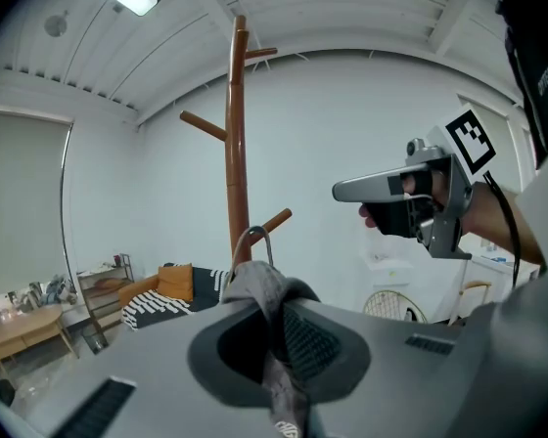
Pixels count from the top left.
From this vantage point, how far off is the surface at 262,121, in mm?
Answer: Approximately 1193 mm.
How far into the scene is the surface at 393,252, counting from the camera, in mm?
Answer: About 809 mm from the camera.
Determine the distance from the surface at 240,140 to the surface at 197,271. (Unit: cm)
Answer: Around 150.5 cm.
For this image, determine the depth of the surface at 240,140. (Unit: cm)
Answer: Roughly 22.1 cm from the viewpoint.
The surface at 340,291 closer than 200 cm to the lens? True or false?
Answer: true
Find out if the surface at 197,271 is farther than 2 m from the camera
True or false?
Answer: false
